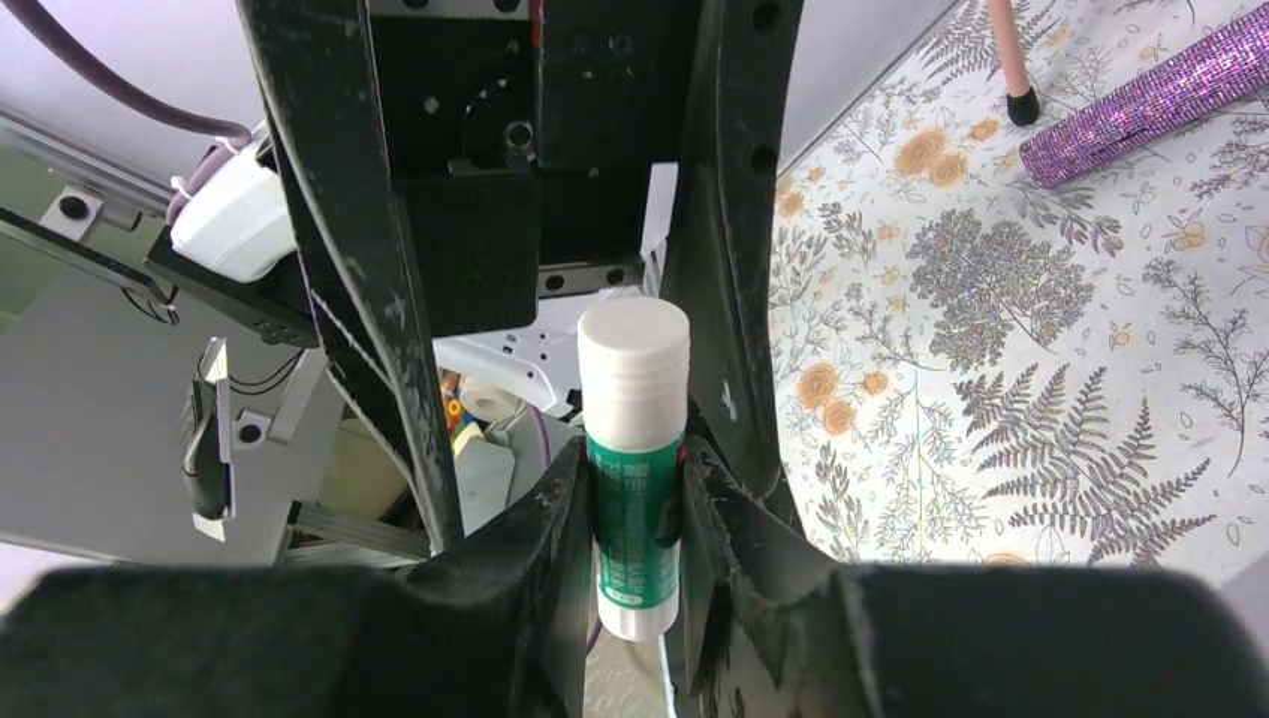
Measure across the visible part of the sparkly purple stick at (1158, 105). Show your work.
True size ≈ 3.8 cm
Edges: (1141, 74), (1172, 130)
Size in the image = √((1172 − 1141)² + (130 − 74)²) = 64 px
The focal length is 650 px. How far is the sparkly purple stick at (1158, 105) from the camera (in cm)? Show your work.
Distance from the camera = focal length × true size ÷ size in the image = 650 × 3.8 ÷ 64 = 38.6 cm
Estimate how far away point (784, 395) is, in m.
0.566
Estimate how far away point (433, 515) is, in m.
0.135
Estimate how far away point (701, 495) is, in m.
0.105
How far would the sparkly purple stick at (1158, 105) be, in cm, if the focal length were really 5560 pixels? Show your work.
Distance from the camera = focal length × true size ÷ size in the image = 5560 × 3.8 ÷ 64 = 330.1 cm
